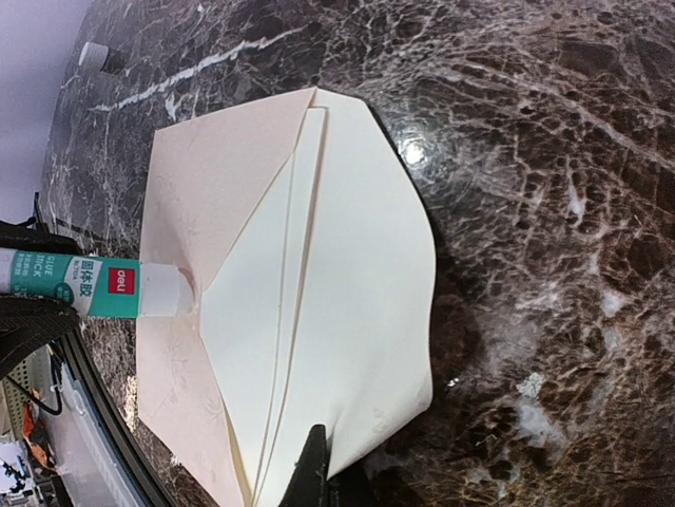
Suppose the envelope and the small white cap at (95, 53) switched positions. On which side of the small white cap at (95, 53) would the envelope then be, right or left? Return JSON.
Answer:
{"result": "left"}
With scissors working down from the picture's top, which of the envelope or the small white cap at (95, 53) do they reach first? Return JSON.
Answer:
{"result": "the small white cap"}
To keep the small white cap at (95, 53) from colliding with the envelope, which sideways direction in the image should it not be moved, left or right? Return JSON.
Answer:
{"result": "right"}
If the image is read out row by row starting from the top, is the envelope reached after the small white cap at (95, 53)? Return JSON.
Answer:
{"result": "yes"}
